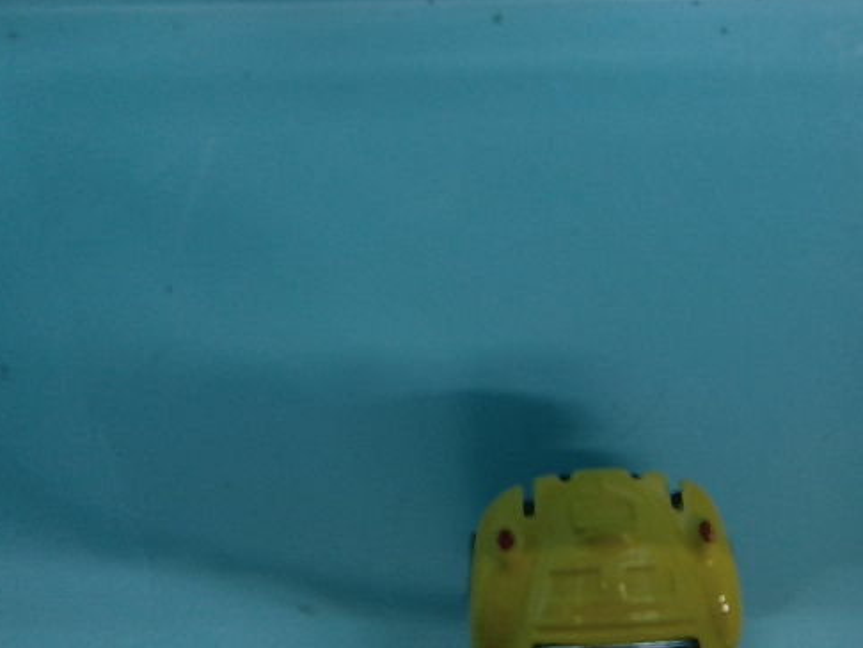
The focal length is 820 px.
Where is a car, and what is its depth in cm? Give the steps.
Location: (604, 570)
Edges: (471, 586), (739, 586)
Apparent size = 739 - 471 = 268 px
Real size ≈ 4.3 cm
Depth = focal length * real size / apparent size = 820 * 4.3 / 268 = 13.2 cm
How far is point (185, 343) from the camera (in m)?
0.159
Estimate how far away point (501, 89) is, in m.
0.142
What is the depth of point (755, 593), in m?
0.183
